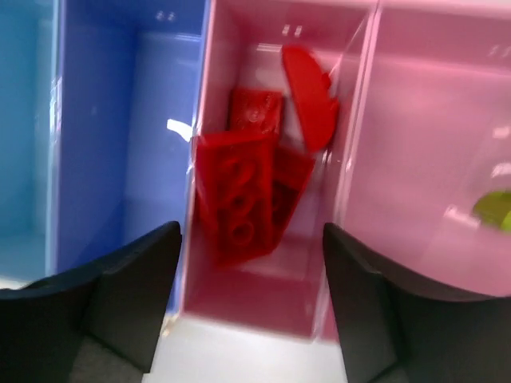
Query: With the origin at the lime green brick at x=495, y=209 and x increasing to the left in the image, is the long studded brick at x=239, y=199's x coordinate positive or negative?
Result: positive
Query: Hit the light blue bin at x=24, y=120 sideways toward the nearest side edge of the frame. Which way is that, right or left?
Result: left
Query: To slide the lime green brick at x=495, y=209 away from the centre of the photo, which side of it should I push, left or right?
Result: left
